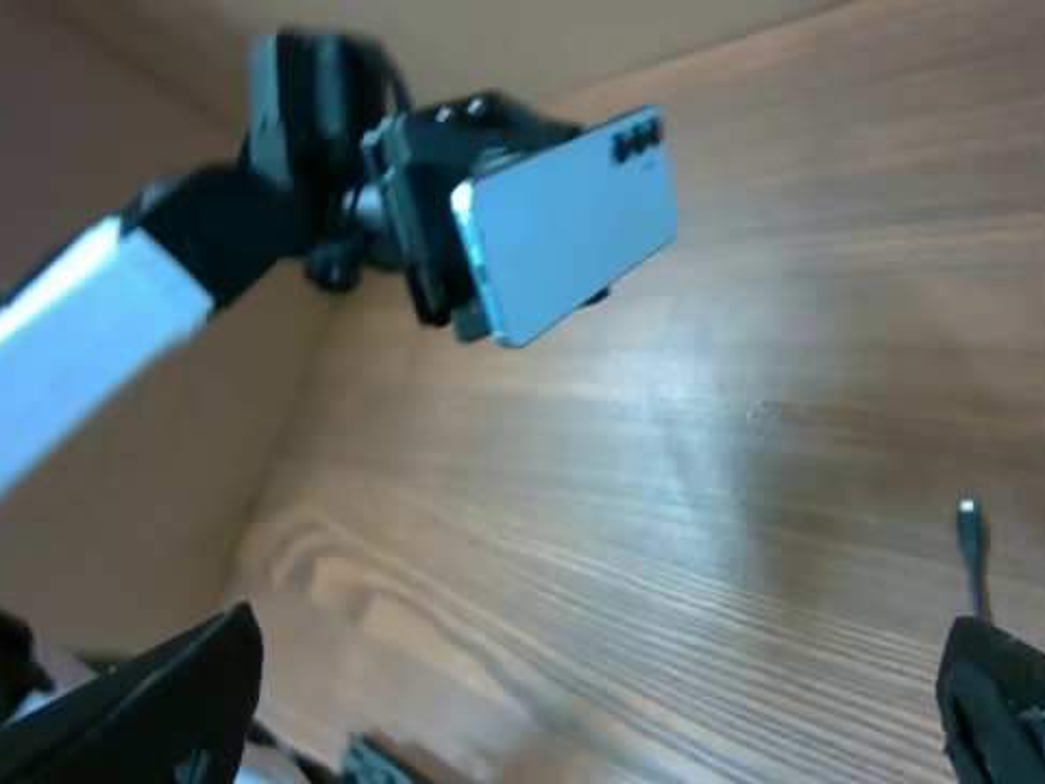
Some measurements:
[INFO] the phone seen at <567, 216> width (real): 7 centimeters
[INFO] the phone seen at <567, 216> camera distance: 31 centimeters
